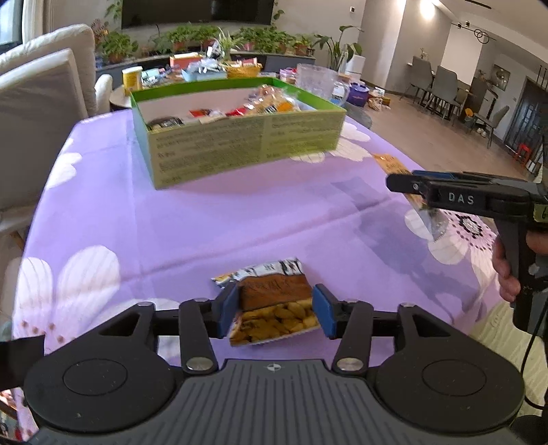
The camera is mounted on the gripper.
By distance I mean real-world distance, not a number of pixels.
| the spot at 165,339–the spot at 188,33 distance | 2.630 m |
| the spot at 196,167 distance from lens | 0.266 m |
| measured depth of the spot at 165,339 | 0.146 m |
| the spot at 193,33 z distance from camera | 1.812 m |
